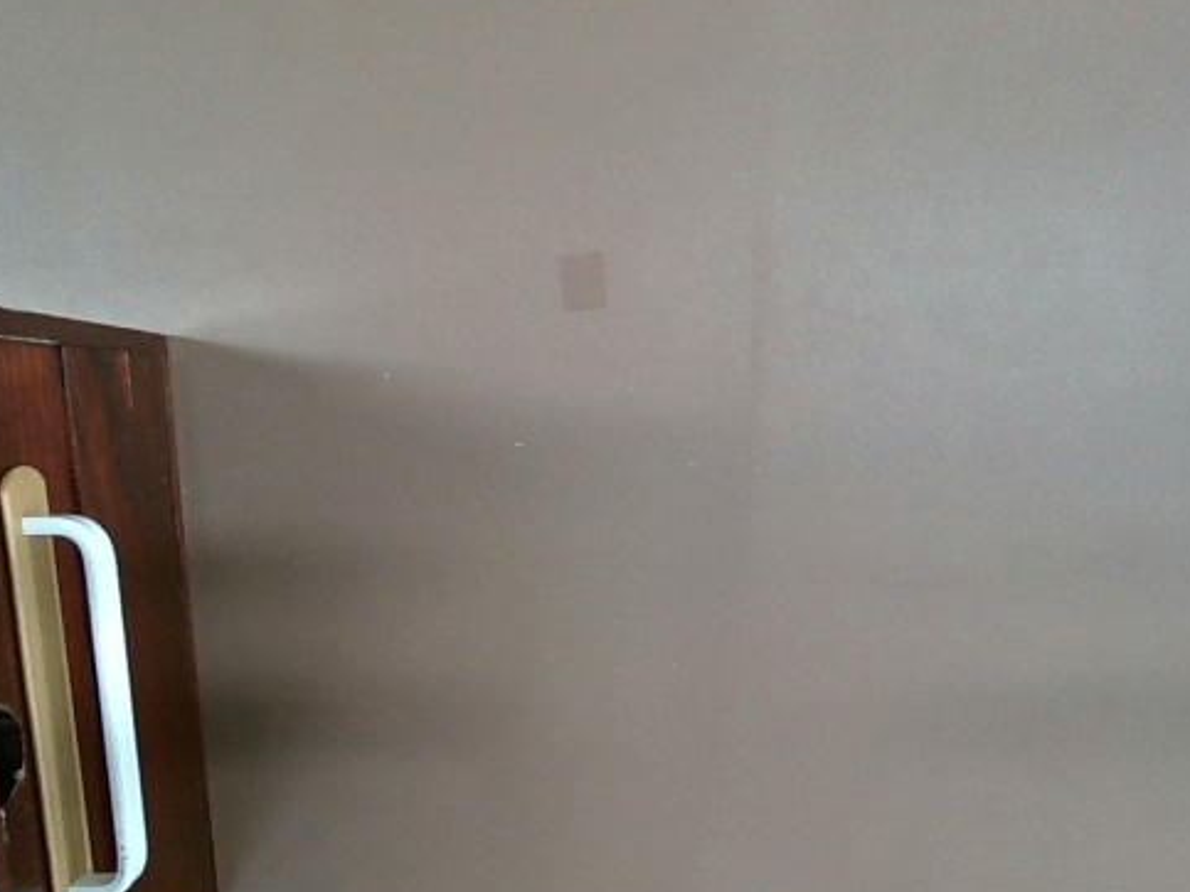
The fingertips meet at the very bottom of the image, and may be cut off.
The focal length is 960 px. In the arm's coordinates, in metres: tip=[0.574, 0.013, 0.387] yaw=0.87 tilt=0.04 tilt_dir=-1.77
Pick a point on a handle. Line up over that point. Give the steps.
Handle: pixel (117, 713)
Going straight down, the gripper lands at: (539, 546)
Error right in the image ≈ -0.180 m
Error up in the image ≈ -0.051 m
Image right, in the arm's axes = (cos(yaw), sin(yaw)) = (cos(0.87), sin(0.87)) = (0.645, 0.764)
Image up, in the arm's axes = (-sin(yaw), cos(yaw)) = (-0.764, 0.645)
Move = error right × image right + error up × image up = -0.180 × (0.645, 0.764) + (-0.051) × (-0.764, 0.645) = (-0.077, -0.170) m
Target = tip + move = (0.574, 0.013) + (-0.077, -0.170) = (0.497, -0.157) m
Distance to move = √((-0.077)² + (-0.170)²) = 0.187 m
Already lined up (within 0.02 m)? 0.187 ≥ 0.02, so no
